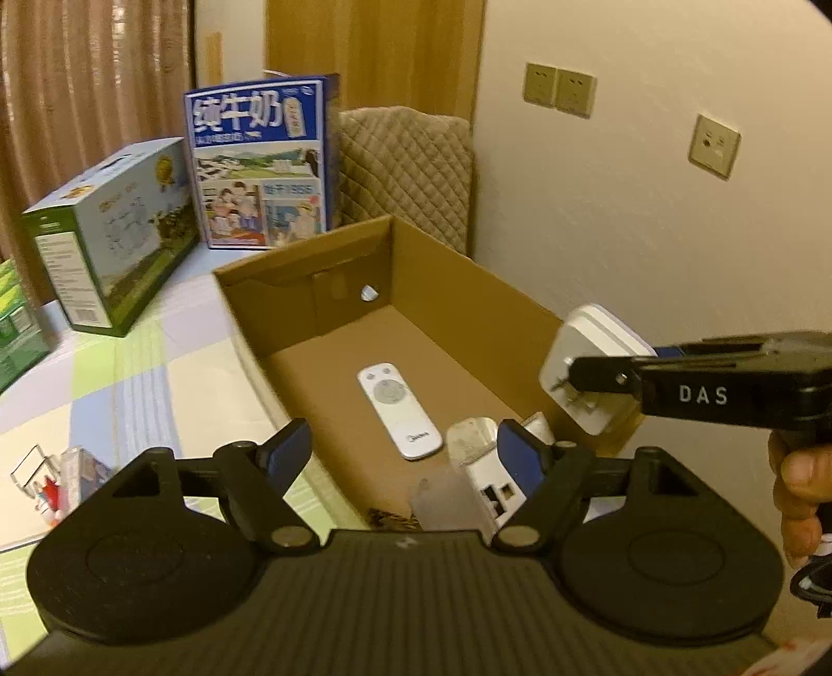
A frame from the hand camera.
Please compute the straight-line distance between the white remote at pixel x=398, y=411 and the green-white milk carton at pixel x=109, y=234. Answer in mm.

423

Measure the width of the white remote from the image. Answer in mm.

41

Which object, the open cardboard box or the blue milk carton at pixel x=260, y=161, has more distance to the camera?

blue milk carton

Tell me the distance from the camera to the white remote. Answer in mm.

366

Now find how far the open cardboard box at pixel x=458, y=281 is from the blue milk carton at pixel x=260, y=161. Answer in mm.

357

